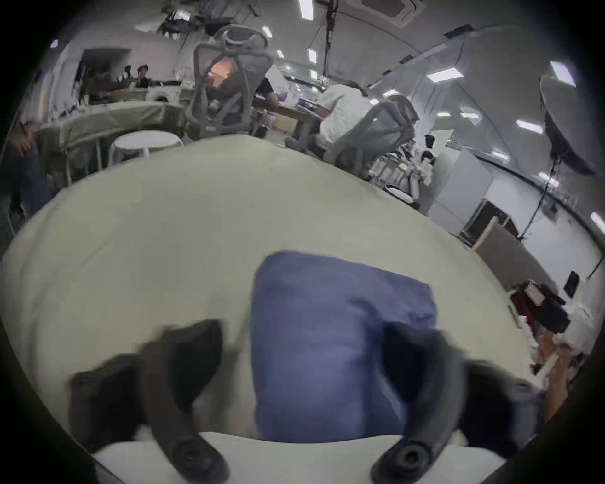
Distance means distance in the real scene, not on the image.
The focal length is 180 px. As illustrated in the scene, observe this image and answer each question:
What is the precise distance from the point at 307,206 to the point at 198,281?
25.8 centimetres

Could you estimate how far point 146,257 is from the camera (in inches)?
5.24

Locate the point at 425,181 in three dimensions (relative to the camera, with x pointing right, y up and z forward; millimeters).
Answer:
(2488, 1234, 2961)

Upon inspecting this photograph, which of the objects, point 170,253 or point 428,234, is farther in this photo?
point 428,234

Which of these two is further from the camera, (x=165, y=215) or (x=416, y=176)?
(x=416, y=176)

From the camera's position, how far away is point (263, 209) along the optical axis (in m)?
0.282

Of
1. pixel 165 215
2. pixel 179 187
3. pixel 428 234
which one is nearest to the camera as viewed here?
pixel 165 215

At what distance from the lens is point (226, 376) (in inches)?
3.73

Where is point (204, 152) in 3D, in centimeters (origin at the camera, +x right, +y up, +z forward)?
(-27.7, 25.2, 41.4)

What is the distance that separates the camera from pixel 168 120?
2.927ft

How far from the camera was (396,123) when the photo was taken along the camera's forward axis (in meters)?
0.749

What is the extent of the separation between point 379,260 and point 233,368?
0.270 metres

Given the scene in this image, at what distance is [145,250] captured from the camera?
0.454 ft

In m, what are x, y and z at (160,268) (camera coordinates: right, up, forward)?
(-0.134, -0.025, 0.133)

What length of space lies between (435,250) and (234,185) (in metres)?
0.615

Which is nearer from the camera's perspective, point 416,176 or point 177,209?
point 177,209

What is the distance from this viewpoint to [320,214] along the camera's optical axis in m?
0.347

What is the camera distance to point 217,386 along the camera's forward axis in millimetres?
86

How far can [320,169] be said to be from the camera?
2.282ft

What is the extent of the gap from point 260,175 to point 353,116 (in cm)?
86.2

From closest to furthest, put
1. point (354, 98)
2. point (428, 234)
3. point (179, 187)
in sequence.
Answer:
point (179, 187)
point (428, 234)
point (354, 98)

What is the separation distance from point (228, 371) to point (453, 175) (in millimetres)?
3704

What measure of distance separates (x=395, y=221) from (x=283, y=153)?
1.709 ft
